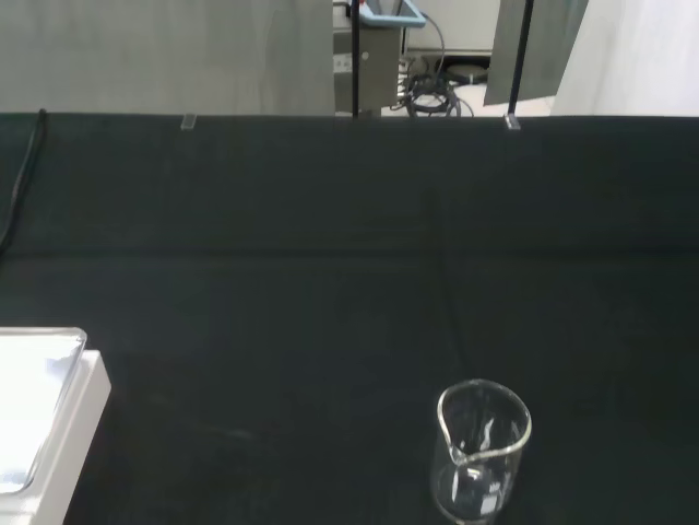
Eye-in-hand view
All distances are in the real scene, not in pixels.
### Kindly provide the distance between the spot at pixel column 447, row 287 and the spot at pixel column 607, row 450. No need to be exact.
224 mm

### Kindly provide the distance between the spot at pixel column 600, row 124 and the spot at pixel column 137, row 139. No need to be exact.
652 mm

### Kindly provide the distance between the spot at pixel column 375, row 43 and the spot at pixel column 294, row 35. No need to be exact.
638 mm

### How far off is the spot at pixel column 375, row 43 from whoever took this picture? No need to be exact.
1881 mm

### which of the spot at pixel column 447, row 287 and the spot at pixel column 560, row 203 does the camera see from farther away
the spot at pixel column 560, row 203

